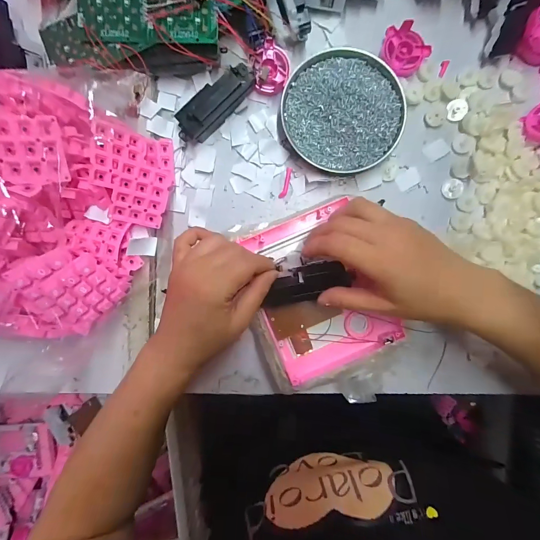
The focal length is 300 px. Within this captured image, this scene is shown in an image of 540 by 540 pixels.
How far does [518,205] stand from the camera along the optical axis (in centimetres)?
34.6

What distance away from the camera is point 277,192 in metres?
0.358

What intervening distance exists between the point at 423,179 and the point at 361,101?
0.383 feet

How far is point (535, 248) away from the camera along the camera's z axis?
349 millimetres

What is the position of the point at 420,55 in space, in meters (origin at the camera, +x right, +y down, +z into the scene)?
(0.173, -0.246, 0.345)

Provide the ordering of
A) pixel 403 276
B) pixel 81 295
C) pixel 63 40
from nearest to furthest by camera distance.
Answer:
pixel 403 276 → pixel 81 295 → pixel 63 40

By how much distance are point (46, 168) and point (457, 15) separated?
476 millimetres

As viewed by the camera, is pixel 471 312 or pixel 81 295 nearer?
pixel 471 312

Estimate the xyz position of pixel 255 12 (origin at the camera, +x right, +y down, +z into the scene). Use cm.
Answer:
(-1.5, -26.5, 31.1)

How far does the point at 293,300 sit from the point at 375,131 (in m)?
0.207

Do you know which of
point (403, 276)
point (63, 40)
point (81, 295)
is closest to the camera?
point (403, 276)

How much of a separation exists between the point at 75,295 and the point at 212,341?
13.3cm

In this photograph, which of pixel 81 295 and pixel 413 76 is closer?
pixel 81 295

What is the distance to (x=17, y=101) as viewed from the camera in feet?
0.785

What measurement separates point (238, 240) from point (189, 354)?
0.129 m

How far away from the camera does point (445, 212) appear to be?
0.359 meters

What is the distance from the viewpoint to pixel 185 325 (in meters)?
0.253

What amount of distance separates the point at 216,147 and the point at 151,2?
14.6 centimetres

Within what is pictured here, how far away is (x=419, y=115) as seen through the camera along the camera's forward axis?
358 mm

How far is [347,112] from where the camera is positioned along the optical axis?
335mm

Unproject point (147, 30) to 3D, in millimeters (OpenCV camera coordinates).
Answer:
(-126, -246, 311)

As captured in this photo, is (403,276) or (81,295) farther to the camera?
(81,295)

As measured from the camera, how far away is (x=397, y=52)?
13.56 inches
